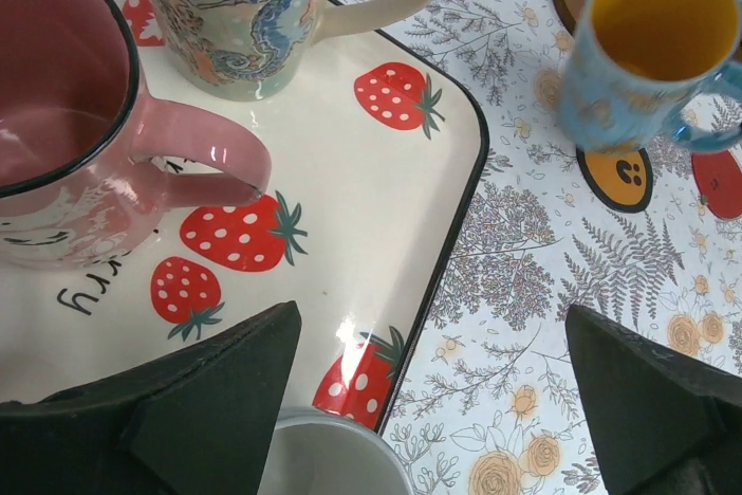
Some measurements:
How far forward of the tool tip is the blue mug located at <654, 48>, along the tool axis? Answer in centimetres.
Approx. 22.4 cm.
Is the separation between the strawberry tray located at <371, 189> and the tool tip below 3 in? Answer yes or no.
no
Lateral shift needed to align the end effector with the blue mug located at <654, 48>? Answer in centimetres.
About 14.9 cm right, I think.
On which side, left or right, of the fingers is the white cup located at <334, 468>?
That's left.
